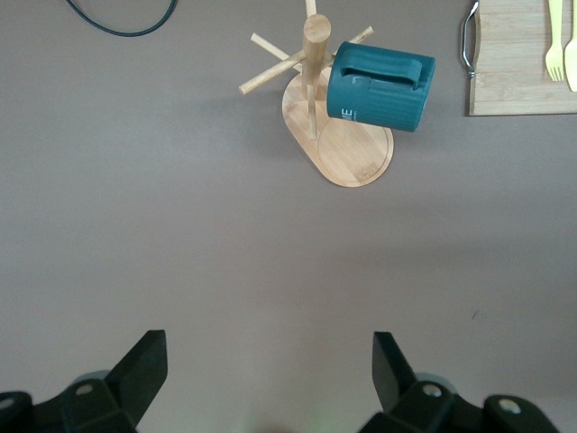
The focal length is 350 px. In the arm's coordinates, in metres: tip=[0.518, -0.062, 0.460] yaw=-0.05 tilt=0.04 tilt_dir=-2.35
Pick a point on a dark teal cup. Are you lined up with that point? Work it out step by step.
Dark teal cup: pixel (379, 86)
Where the gripper would land: (293, 224)
Gap right in the image ≈ 0.093 m
Gap up in the image ≈ 0.169 m
Image right, in the arm's axes = (cos(yaw), sin(yaw)) = (cos(-0.05), sin(-0.05)) = (0.999, -0.050)
Image up, in the arm's axes = (-sin(yaw), cos(yaw)) = (0.050, 0.999)
Move = gap right * image right + gap up * image up = 0.093 * (0.999, -0.050) + 0.169 * (0.050, 0.999) = (0.101, 0.164) m
Goal = tip + move = (0.518, -0.062) + (0.101, 0.164) = (0.619, 0.102) m
Length of the move = sqrt(0.101^2 + 0.164^2) = 0.193 m
Lined up (within 0.02 m)? 0.193 >= 0.02, so no
